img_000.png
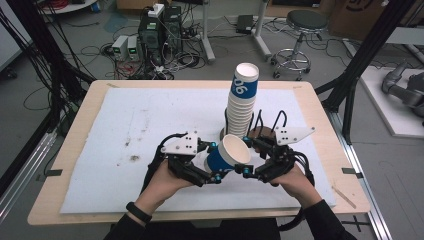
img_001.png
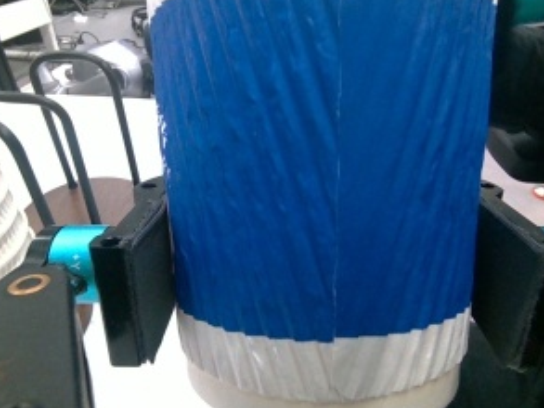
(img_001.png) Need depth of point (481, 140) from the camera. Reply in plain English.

Somewhere near 7.1 cm.

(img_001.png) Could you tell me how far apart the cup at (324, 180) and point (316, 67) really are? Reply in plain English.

The distance is about 1.7 cm.

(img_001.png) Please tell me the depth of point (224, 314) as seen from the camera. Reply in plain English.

It's about 7.3 cm away.

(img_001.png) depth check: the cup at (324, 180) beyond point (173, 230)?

nope

